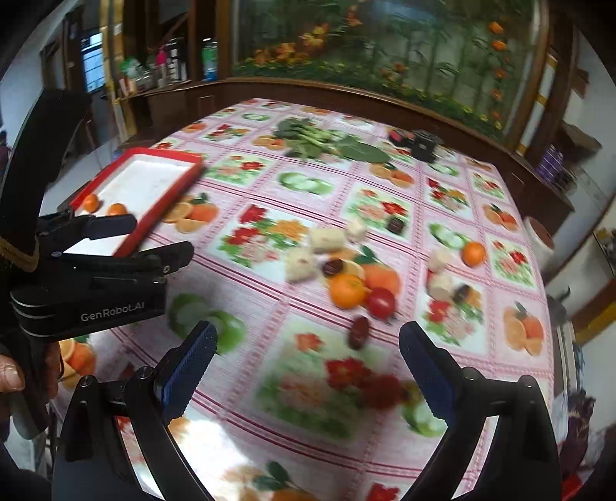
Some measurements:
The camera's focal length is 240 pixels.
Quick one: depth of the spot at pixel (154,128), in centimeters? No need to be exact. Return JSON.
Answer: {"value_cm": 125}
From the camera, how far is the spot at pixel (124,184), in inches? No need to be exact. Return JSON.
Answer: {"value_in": 13}
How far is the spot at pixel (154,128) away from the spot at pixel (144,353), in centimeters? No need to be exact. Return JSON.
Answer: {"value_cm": 174}
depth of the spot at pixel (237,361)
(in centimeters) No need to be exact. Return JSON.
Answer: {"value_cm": 19}
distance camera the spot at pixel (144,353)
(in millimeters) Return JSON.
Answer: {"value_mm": 173}
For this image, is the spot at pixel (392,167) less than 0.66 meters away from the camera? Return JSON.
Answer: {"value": true}
